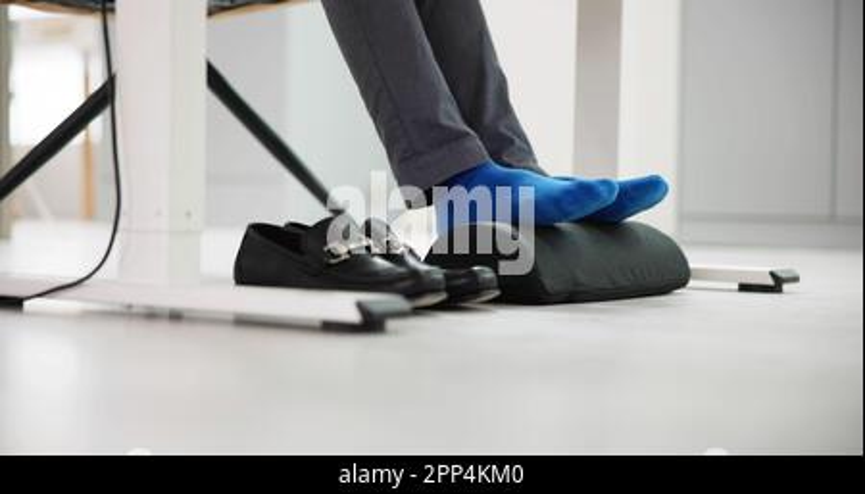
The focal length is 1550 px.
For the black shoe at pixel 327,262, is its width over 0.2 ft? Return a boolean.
True
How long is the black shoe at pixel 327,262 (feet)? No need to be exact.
1 ft
